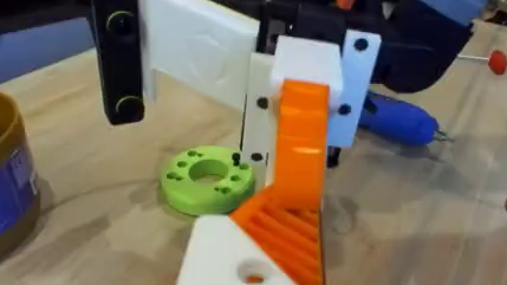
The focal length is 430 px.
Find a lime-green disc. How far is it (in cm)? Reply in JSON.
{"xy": [207, 182], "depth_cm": 43.0}
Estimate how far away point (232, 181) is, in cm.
40.9
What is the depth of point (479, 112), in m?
0.588
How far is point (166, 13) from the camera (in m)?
0.269
